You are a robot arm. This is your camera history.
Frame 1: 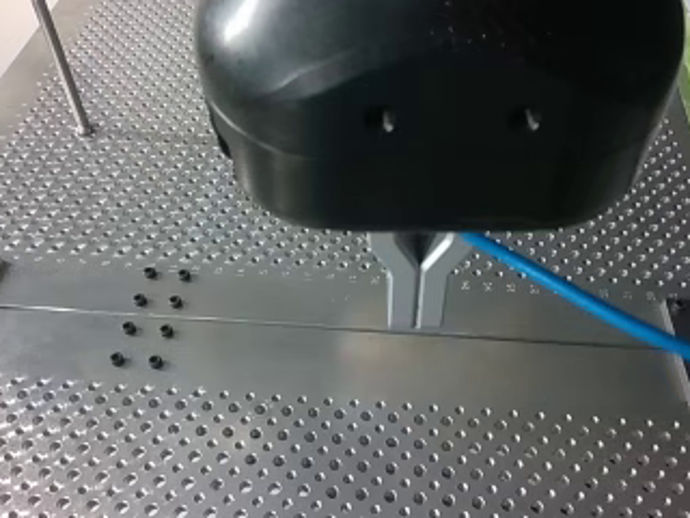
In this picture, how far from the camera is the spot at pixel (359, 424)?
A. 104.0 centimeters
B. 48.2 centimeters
B. 48.2 centimeters
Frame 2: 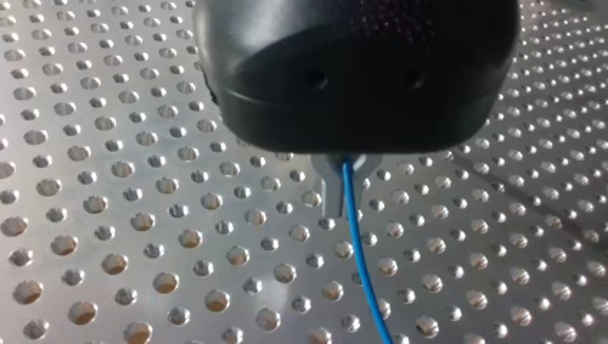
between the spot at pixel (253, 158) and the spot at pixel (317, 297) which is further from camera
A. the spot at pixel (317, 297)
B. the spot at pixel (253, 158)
B. the spot at pixel (253, 158)
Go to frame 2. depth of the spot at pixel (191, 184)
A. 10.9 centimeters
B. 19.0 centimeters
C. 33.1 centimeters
B. 19.0 centimeters
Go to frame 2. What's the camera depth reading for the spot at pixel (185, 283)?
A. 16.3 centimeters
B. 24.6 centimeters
A. 16.3 centimeters
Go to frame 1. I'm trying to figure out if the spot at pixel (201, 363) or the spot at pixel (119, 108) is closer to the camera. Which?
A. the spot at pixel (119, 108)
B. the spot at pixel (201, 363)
B. the spot at pixel (201, 363)
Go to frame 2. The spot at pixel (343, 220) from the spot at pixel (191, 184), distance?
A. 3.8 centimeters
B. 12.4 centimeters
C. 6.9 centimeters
C. 6.9 centimeters
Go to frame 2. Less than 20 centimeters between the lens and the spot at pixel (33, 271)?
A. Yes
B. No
A. Yes
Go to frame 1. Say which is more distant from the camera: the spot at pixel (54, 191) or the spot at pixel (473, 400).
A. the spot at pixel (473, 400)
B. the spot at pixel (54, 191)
B. the spot at pixel (54, 191)
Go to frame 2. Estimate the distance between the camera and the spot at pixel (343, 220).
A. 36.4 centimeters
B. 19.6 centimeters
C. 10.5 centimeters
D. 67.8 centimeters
B. 19.6 centimeters
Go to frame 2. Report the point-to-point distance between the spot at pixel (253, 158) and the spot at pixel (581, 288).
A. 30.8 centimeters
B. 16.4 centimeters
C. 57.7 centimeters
B. 16.4 centimeters
